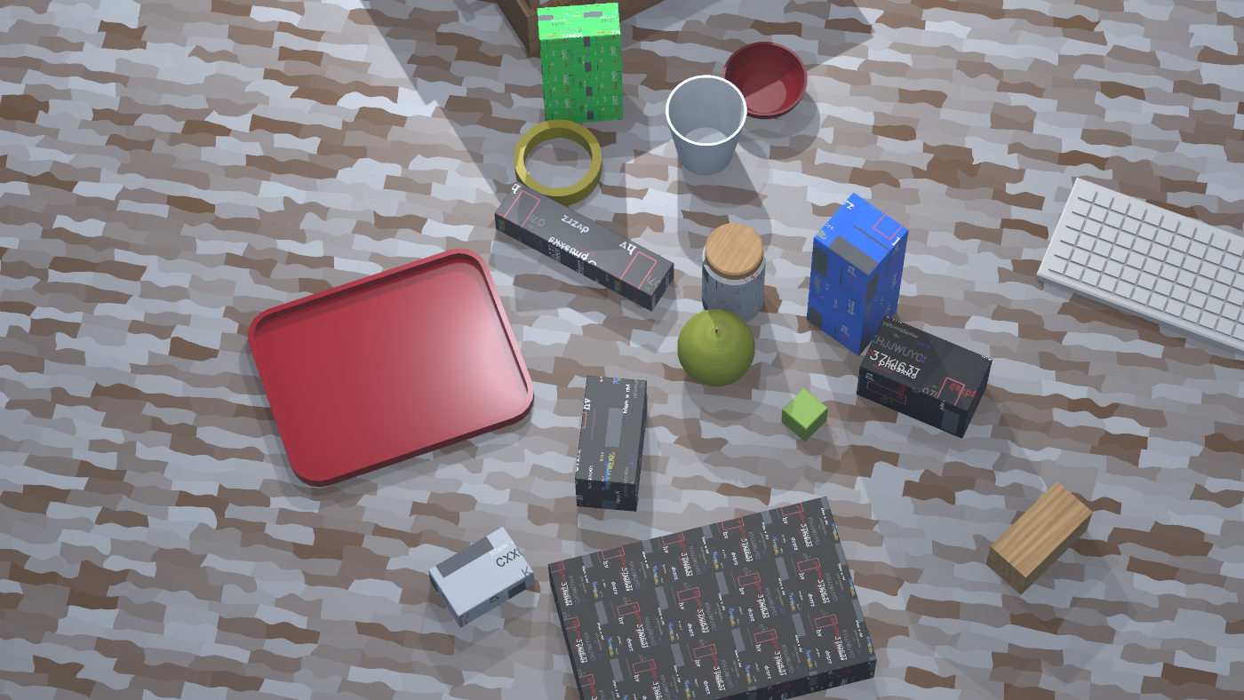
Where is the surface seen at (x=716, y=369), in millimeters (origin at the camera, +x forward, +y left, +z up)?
(3284, -99, -20)

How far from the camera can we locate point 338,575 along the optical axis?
3255mm

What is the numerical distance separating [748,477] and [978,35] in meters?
0.603

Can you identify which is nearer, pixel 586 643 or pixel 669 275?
pixel 586 643

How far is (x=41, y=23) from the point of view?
11.639 feet

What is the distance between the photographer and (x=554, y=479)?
329.8cm

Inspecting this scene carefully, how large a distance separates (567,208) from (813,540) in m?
0.472

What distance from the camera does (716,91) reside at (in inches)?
134.48

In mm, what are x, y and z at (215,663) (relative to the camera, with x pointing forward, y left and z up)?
(3216, 418, -322)

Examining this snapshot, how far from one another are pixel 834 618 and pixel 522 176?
622 mm

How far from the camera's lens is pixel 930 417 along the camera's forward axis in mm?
3299

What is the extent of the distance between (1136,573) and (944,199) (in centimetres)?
47.6

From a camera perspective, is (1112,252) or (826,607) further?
(1112,252)

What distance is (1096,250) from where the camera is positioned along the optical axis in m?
3.385

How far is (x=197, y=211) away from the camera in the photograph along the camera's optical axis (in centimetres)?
344.1

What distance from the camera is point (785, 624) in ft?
10.389

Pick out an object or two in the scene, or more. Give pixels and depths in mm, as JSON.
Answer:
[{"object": "box", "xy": [856, 273], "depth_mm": 3195}]
